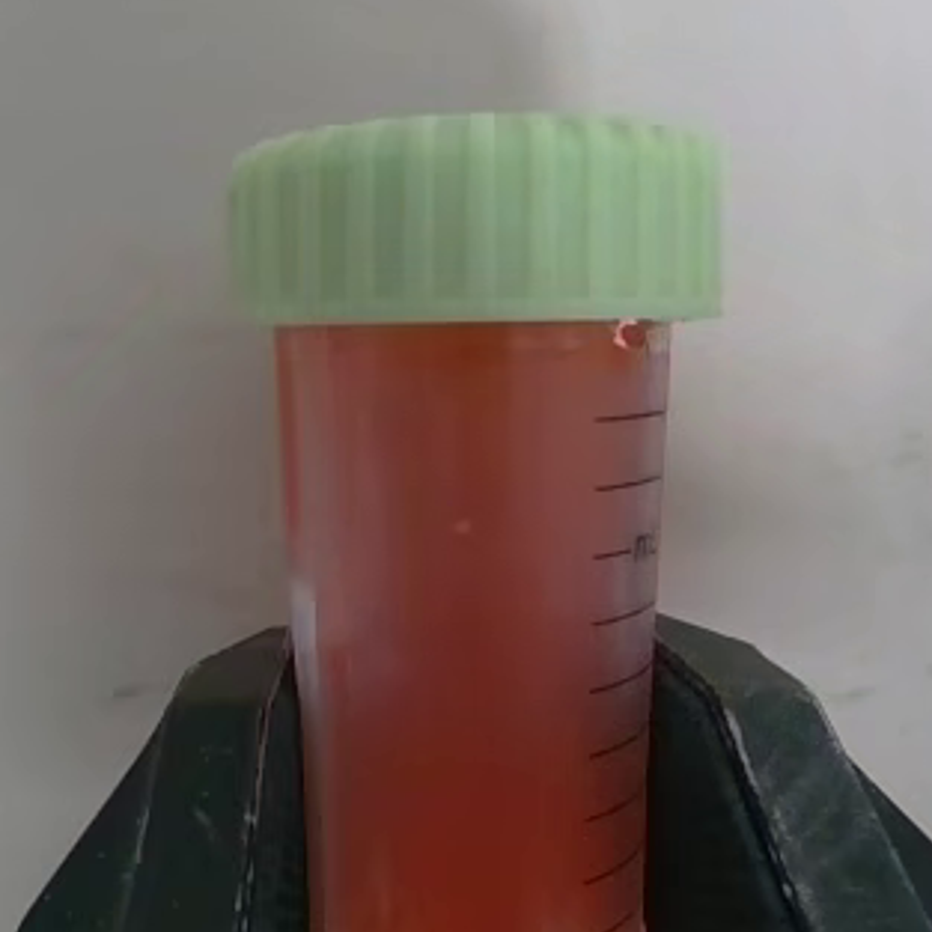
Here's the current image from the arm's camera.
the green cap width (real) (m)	0.011
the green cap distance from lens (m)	0.067
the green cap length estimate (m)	0.031
